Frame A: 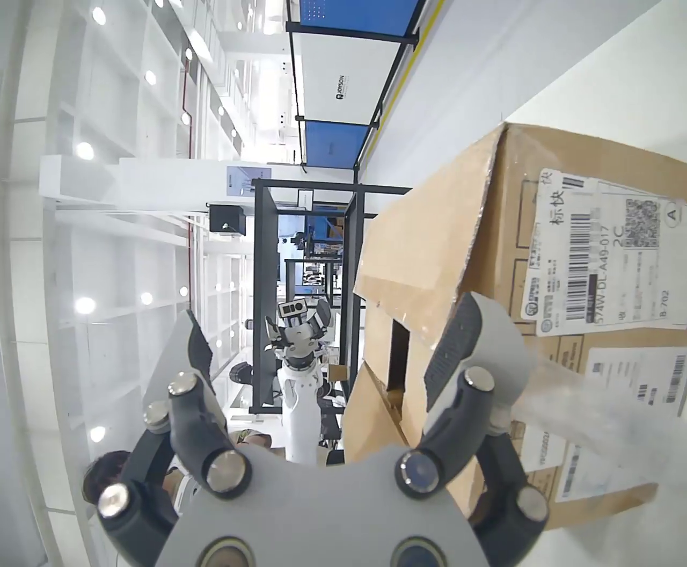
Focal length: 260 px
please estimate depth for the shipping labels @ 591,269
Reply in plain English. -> The shipping labels @ 591,269 sits about 4.9 inches away.
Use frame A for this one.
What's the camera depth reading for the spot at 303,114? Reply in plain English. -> Its depth is about 106.9 inches.
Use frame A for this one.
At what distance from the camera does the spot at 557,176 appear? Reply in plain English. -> Somewhere near 4.6 inches.
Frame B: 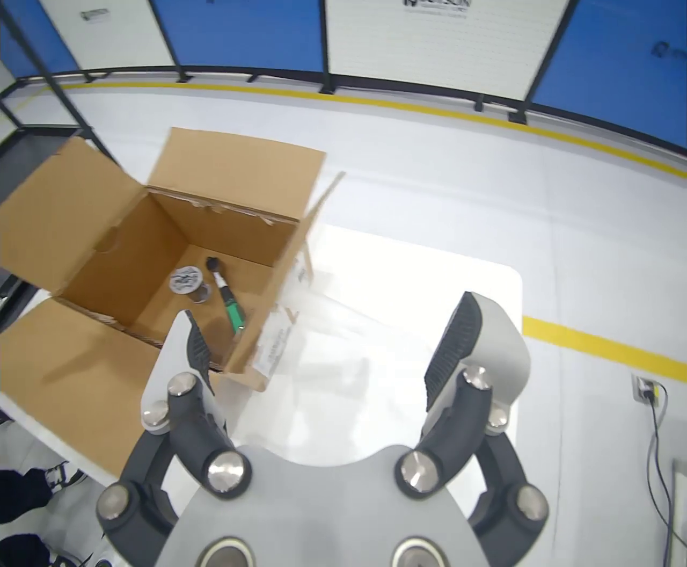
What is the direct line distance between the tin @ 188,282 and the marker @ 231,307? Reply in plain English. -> I'd say 3.5 inches.
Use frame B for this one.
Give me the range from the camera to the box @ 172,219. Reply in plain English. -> The box @ 172,219 sits about 20.1 inches away.
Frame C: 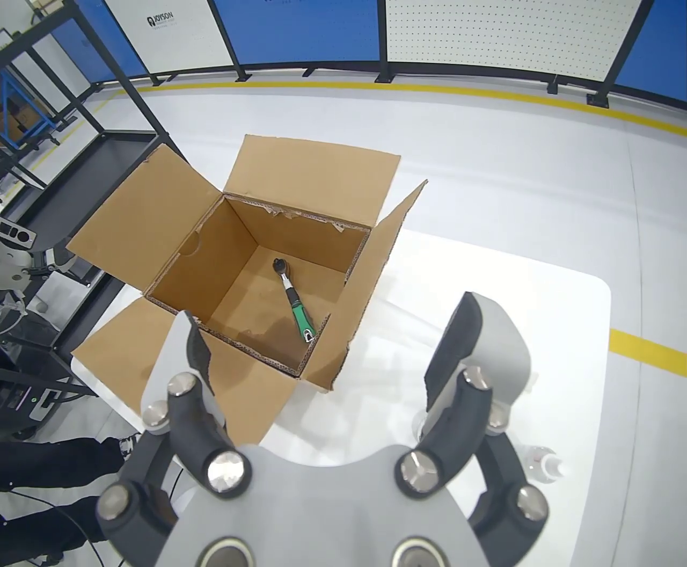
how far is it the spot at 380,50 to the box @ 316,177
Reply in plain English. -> I get 78.9 inches.
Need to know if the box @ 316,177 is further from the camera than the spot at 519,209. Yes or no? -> no
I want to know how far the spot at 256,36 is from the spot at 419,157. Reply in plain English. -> approx 65.3 inches
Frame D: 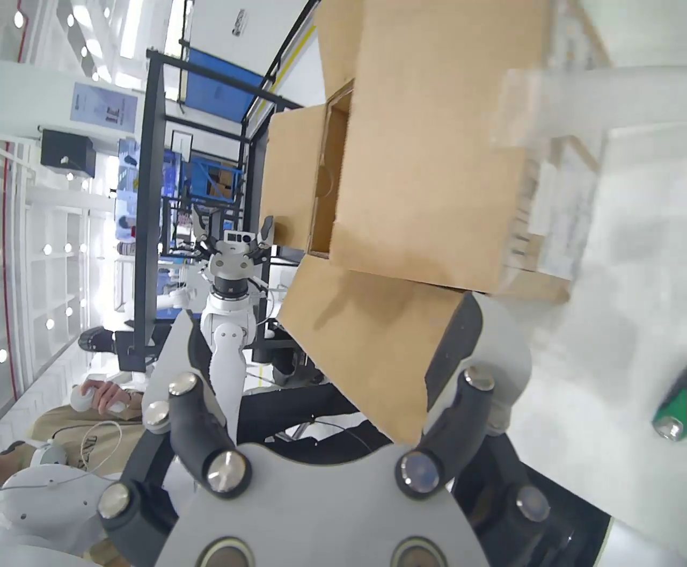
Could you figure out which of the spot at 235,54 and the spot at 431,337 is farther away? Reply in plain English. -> The spot at 235,54.
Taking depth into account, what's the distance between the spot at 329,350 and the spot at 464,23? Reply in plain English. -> 11.4 inches
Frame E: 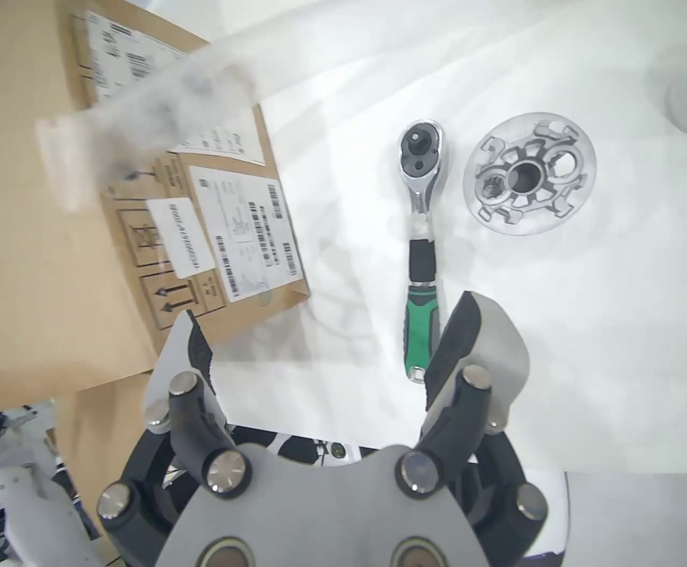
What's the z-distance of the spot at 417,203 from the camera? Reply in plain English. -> The spot at 417,203 sits about 7.4 inches away.
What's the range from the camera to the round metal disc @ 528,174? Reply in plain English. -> Around 4.8 inches.
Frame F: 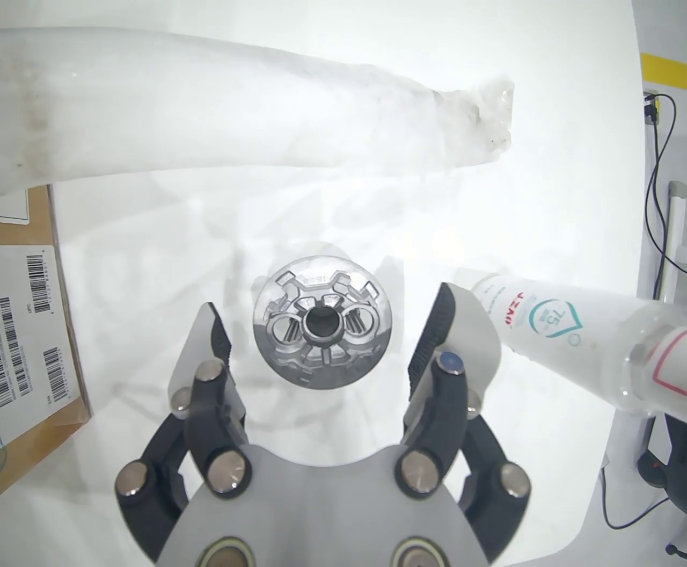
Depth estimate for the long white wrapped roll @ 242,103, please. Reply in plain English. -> It's roughly 5.4 inches from the lens.
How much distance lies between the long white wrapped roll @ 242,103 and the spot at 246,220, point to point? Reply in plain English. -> My estimate is 2.5 inches.
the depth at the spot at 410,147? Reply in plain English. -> I'd estimate 5.7 inches.
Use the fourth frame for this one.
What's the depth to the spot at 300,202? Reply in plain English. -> Roughly 16.4 inches from the viewpoint.
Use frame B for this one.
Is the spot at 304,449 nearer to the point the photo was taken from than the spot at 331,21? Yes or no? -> yes
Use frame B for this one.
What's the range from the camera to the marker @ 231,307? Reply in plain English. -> Looks like 18.6 inches.
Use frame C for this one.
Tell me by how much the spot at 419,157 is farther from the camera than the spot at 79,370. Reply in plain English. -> 37.4 inches more distance.
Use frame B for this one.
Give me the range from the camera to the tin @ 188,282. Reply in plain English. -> The camera is 18.2 inches from the tin @ 188,282.
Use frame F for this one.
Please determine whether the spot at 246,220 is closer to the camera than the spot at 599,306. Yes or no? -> no
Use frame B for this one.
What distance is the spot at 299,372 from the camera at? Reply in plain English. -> 17.1 inches, roughly.
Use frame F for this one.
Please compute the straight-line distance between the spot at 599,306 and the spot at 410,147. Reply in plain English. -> Around 4.5 inches, point to point.
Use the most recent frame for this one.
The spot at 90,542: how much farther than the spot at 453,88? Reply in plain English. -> Something like 2.1 inches.
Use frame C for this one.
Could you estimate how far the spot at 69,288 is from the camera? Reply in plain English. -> It's about 58.4 inches away.
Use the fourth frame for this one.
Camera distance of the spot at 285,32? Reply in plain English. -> Looks like 83.9 inches.
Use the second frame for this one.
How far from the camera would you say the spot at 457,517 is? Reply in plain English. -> Roughly 2.0 inches.
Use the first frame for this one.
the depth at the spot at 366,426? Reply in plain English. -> The spot at 366,426 sits about 13.3 inches away.
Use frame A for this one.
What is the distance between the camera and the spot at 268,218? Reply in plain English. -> Maybe 37.5 inches.
